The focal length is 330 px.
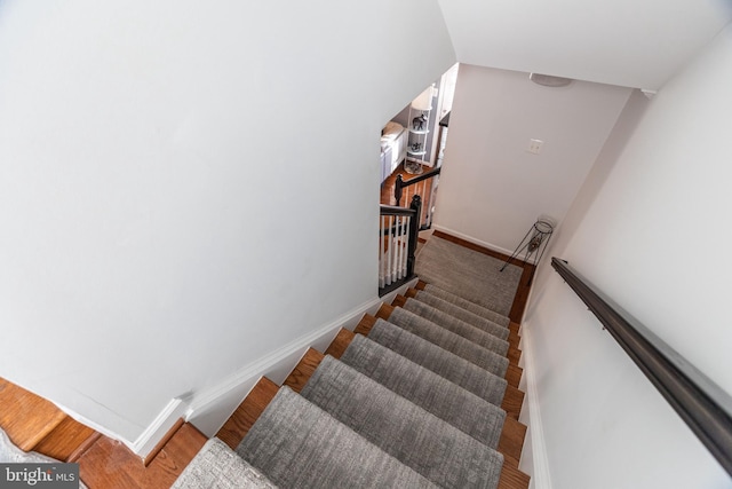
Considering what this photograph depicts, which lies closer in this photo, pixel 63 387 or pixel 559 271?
pixel 63 387

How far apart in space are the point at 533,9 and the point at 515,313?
2.69 m

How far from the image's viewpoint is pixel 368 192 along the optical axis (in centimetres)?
159

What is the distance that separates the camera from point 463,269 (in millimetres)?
3742

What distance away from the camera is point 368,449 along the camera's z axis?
1.16 meters

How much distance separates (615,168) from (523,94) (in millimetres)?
1278

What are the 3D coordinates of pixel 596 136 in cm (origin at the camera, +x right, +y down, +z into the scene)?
(194, -90, 276)

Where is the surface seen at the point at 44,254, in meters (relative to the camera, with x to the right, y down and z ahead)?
(-0.53, 0.02, 0.54)

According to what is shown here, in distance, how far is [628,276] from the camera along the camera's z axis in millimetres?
1203

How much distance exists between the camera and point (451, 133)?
137 inches

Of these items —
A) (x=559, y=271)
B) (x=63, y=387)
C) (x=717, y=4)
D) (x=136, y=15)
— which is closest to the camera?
(x=136, y=15)

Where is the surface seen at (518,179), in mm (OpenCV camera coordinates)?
(1552, -663, 3332)

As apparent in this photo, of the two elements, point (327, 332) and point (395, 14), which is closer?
point (395, 14)

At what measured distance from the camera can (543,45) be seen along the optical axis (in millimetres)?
1606

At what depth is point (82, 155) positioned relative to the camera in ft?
1.73

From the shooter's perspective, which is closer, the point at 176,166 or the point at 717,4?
the point at 176,166

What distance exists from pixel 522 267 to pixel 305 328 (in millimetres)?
3065

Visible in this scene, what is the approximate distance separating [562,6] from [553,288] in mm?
1673

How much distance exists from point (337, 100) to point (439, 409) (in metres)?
1.41

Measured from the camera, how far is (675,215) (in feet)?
3.40

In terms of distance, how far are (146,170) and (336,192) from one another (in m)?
0.75

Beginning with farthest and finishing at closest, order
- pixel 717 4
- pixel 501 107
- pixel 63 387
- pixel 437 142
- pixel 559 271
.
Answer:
pixel 437 142, pixel 501 107, pixel 559 271, pixel 717 4, pixel 63 387

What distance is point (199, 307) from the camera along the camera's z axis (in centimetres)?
90
